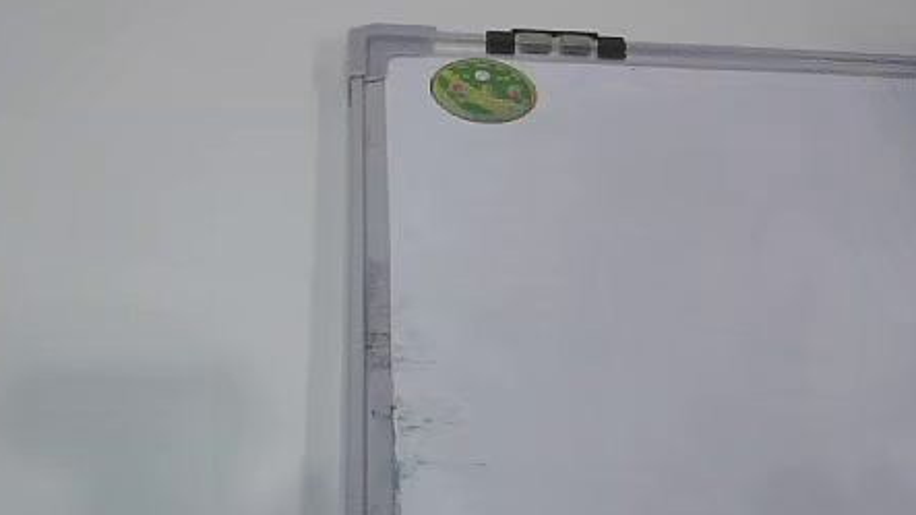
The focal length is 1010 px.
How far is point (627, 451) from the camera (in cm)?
38.4
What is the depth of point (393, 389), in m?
0.40
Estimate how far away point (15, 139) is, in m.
0.48
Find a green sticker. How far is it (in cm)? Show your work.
Location: (474, 89)
Edges: (431, 84), (535, 97)
Size in pixels = sqrt((535 - 431)^2 + (97 - 84)^2) = 105 px
Physical size ≈ 5.4 cm
Depth = focal length * physical size / size in pixels = 1010 * 5.4 / 105 = 51.9 cm
